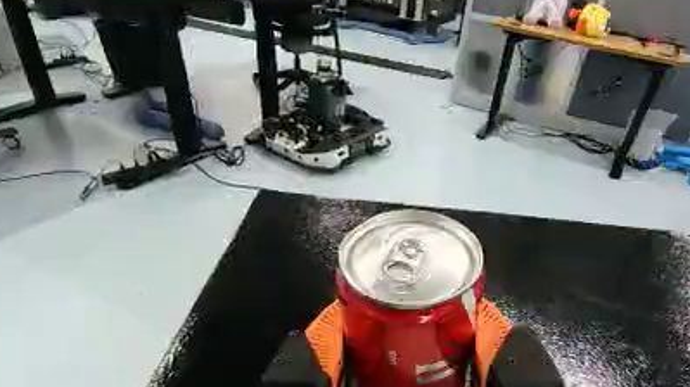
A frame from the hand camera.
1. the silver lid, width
5.9 cm.
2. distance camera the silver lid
16.9 cm.
